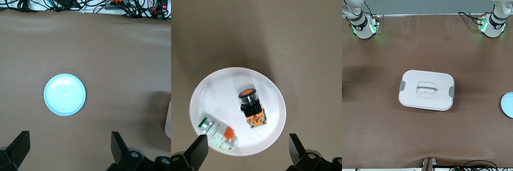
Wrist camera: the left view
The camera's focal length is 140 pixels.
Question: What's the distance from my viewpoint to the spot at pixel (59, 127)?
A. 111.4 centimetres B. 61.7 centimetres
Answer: B.

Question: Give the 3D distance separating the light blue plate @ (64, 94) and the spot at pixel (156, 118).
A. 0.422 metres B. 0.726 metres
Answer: A.

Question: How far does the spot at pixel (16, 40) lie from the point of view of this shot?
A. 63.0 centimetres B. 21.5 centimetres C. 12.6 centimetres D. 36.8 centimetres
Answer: A.

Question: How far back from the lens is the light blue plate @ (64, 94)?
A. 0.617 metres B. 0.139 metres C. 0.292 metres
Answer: A.

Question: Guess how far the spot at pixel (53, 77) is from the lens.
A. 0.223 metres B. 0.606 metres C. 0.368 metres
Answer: B.

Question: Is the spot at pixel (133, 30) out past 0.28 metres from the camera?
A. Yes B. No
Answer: A.

